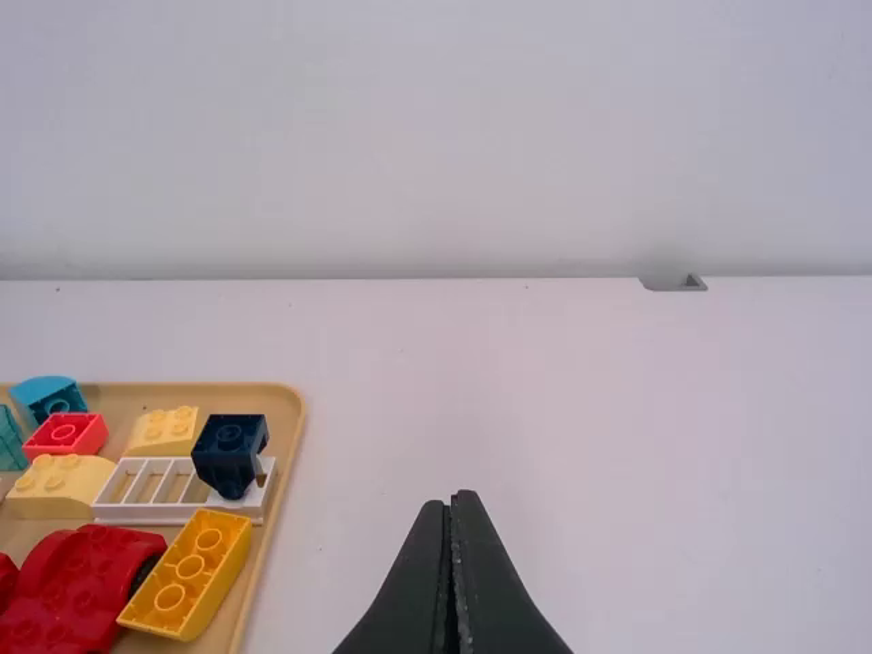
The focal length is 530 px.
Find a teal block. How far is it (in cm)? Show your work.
Pixel: (8, 440)
Edges: (14, 417), (14, 470)
Apparent size = 470 - 417 = 53 px
Physical size ~ 3.4 cm
Distance from the camera = focal length * physical size / apparent size = 530 * 3.4 / 53 = 34.0 cm
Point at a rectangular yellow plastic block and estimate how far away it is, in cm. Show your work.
Pixel: (202, 585)
Edges: (162, 555), (224, 600)
Apparent size = sqrt((224 - 162)**2 + (600 - 555)**2) = 77 px
Physical size ~ 3.8 cm
Distance from the camera = focal length * physical size / apparent size = 530 * 3.8 / 77 = 26.2 cm
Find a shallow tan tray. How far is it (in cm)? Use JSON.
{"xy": [288, 433], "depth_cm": 36.7}
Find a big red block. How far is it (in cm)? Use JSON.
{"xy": [89, 592], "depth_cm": 24.7}
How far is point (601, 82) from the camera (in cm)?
48.9
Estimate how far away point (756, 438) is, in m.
0.37
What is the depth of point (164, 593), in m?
0.25
